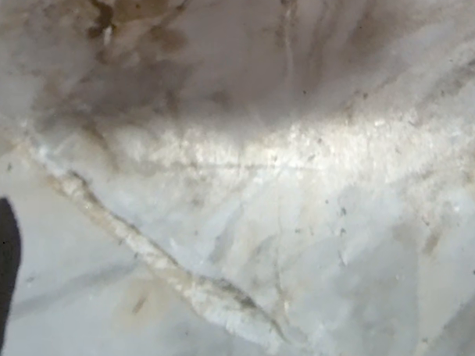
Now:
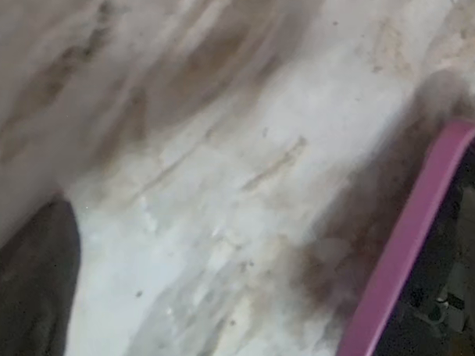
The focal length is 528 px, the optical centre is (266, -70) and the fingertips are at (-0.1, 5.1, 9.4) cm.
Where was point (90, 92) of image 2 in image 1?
out of view
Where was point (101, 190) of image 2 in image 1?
[469, 174]
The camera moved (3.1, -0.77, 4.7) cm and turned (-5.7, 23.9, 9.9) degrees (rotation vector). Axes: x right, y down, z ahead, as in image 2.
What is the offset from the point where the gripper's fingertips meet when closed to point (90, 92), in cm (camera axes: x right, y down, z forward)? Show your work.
In image 1: out of view, so can't triangulate
Estimated depth ≈ 9.5 cm
Right of the camera ≈ -3.2 cm
Down from the camera ≈ 2.7 cm
From the fingertips = (right, down, depth) − fingertips = (-3.2, 2.7, 9.5) − (-0.1, 5.1, 9.4) = (-3.1, -2.4, 0.1) cm
Between the fingers? no
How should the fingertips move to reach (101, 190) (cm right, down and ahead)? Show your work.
In image 1: (469, 174)
Lens distortion: small
Without the rotation = (469, 174) rotated by (5.7, -23.9, -9.9) degrees = (267, 81)
Disparity in x = 267 − 101 = 166 px
Pixels from centre = 267 − 266 = 1 px
Depth = (focal length × move right − pixels from centre × move ahead) / disparity = (528 × 3.1 − 1 × 4.7) / 166 = (1636.8 − 4.7) / 166 = 1632.1 / 166 = 9.8 cm
Right of the camera ≈ -3.1 cm
Down from the camera ≈ 4.5 cm
From the fingertips = (right, down, depth) − fingertips = (-3.1, 4.5, 9.8) − (-0.1, 5.1, 9.4) = (-3.0, -0.6, 0.4) cm
Between the fingers? maybe
